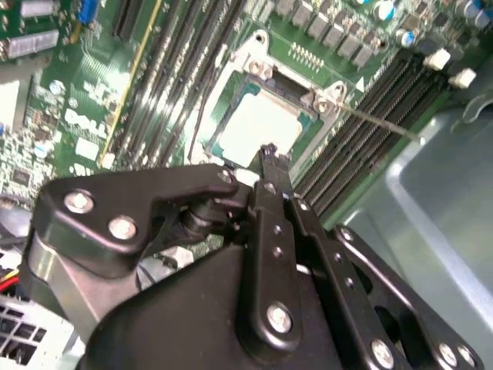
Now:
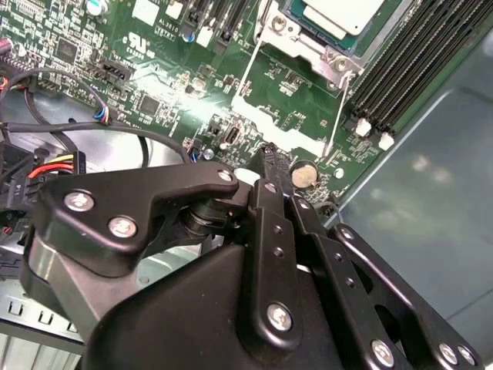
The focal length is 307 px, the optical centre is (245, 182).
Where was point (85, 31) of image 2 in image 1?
[36, 164]
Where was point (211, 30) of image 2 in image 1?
hidden
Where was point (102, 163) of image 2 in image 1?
hidden
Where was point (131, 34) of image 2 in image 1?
[76, 165]
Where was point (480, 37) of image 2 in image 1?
[383, 167]
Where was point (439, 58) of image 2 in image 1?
[350, 182]
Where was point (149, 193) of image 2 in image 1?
on the gripper
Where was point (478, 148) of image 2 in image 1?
hidden
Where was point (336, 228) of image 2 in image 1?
on the gripper
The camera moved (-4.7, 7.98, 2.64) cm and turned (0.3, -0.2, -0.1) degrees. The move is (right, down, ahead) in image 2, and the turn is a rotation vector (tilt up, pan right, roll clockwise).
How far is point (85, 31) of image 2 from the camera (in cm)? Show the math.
In image 1: (36, 164)
Lens distortion: small
Without the rotation = (36, 164) rotated by (-0.3, 0.2, 0.1) degrees = (38, 165)
Disparity in y = 165 - 31 = 134 px
Pixels from centre = 165 - 182 = -17 px
Depth = (focal length · move down - pixels from centre · move ahead) / disparity = (307 · 7.98 - (-17) · 2.64) / 134 = (2449.86 - (-44.88)) / 134 = 2494.74 / 134 = 18.6 cm
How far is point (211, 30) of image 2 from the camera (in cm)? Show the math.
In image 1: hidden, so can't triangulate
Depth ≈ 17.1 cm
